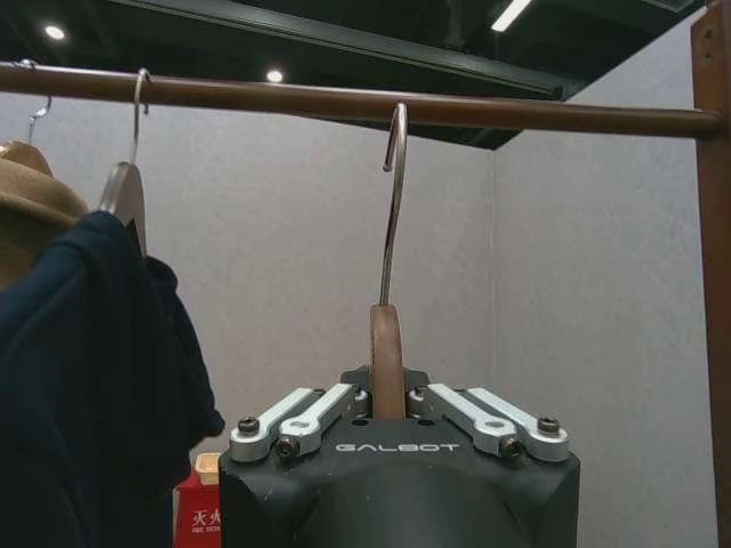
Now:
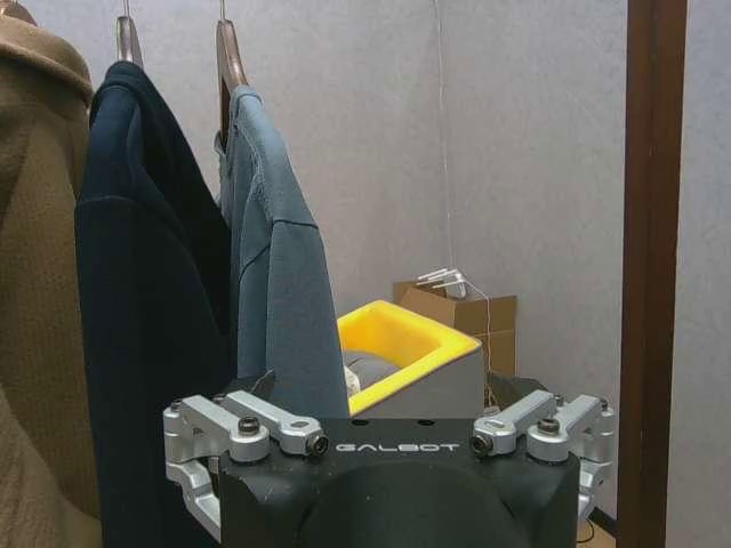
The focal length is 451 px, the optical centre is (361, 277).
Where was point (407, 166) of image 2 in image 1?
[452, 302]
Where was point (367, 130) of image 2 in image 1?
[413, 264]
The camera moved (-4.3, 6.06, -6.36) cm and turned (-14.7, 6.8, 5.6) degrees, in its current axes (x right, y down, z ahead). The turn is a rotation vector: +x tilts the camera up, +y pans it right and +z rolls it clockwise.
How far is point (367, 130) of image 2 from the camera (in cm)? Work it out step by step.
Match in image 1: (413, 264)
Lens distortion: small
With the camera's turn undone = (413, 264) rotated by (14.7, -6.8, -5.6) degrees = (353, 143)
Disparity in x = 353 - 367 = -14 px
Pixels from centre = 353 - 361 = -8 px
Depth = (focal length * move right - pixels from centre * move ahead) / disparity = (451 * (-4.3) - (-8) * (-6.36)) / (-14) = (-1939.3 - 50.88) / (-14) = -1990.18 / (-14) = 142.2 cm
